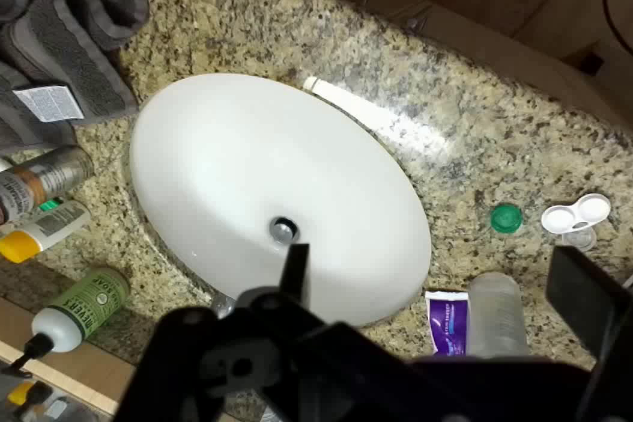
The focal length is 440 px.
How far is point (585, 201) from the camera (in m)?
0.433
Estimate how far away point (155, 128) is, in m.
0.554
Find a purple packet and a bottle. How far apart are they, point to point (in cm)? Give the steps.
Purple packet: pixel (448, 303), depth: about 52.7 cm
Bottle: pixel (2, 197), depth: about 49.2 cm
Difference in the image plane: about 52.0 cm
Depth difference = 52.7 - 49.2 = 3.5 cm
Total distance = sqrt(difference in the image plane^2 + depth difference^2) = sqrt(52.0^2 + 3.5^2) = 52.1 cm
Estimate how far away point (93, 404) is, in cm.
61.7
